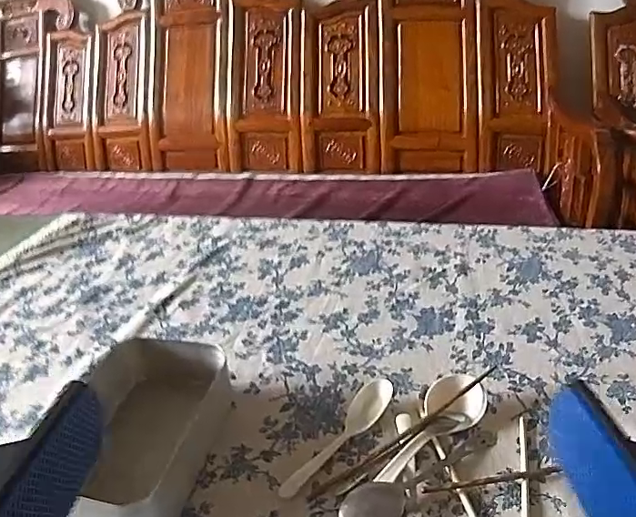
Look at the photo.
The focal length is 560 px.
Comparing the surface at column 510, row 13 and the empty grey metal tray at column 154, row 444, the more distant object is the surface at column 510, row 13.
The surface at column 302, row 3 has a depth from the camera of 5 feet.
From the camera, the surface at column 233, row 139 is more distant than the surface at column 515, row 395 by 4 feet.
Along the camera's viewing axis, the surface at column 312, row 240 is 3 feet out.
